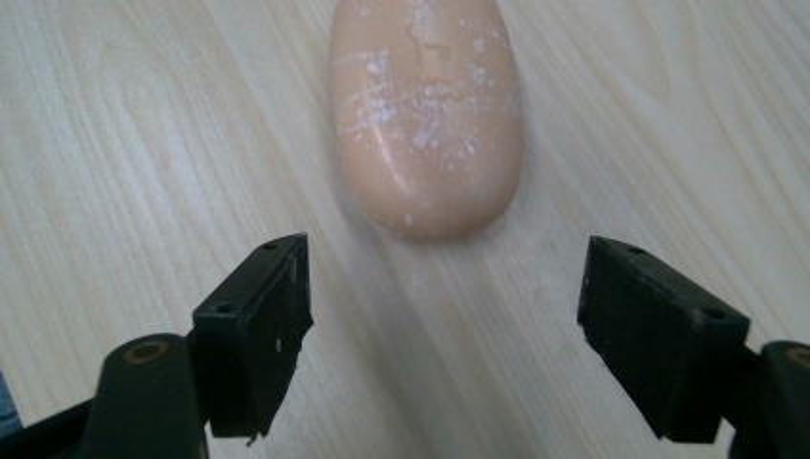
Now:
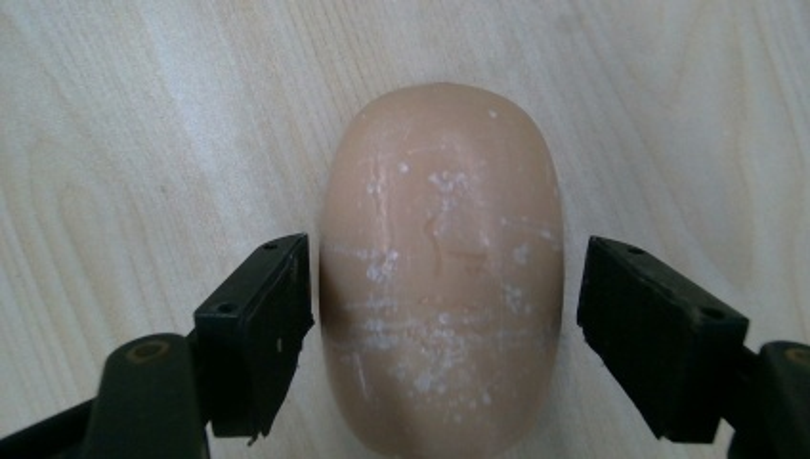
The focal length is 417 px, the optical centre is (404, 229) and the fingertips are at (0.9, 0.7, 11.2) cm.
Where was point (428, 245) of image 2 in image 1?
[409, 42]
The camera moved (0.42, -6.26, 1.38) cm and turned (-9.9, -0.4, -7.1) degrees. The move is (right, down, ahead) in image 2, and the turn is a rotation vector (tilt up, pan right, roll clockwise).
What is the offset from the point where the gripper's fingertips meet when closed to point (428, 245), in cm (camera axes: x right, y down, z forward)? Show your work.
Match in image 1: (409, 42)
Lens distortion: small
Corrected for the turn = (409, 42) rotated by (9.9, 0.4, 7.1) degrees = (443, -50)
Shift in y = -50 - 245 = -295 px
Pixels from centre = -50 - 229 = -279 px
Depth = (focal length * move down - pixels from centre * move ahead) / shift = (417 * (-6.26) - (-279) * 1.38) / (-295) = (-2610.42 - (-385.02)) / (-295) = -2225.4 / (-295) = 7.5 cm
Right of the camera = (x - centre x) * depth / focal length = (428 - 404) * 7.5 / 417 = 0.4 cm
Down from the camera = (y - centre y) * depth / focal length = (245 - 229) * 7.5 / 417 = 0.3 cm
From the fingertips = (right, down, depth) - fingertips = (0.4, 0.3, 7.5) - (0.9, 0.7, 11.2) = (-0.5, -0.4, -3.7) cm
Would the fingertips close on that exact spot? maybe
